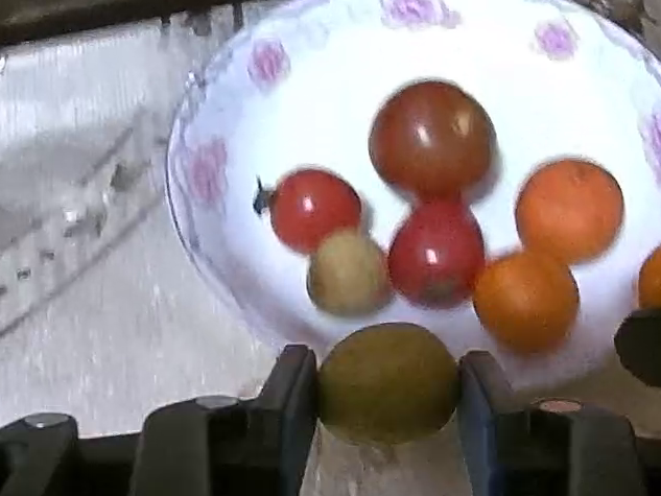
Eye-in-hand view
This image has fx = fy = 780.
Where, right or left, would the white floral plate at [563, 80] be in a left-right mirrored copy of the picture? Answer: left
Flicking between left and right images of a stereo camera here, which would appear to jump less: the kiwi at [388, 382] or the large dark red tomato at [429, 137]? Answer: the large dark red tomato
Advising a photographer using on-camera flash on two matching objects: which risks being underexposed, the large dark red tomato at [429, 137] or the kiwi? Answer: the large dark red tomato
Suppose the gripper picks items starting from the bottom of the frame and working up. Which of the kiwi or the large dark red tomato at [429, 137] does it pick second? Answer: the large dark red tomato
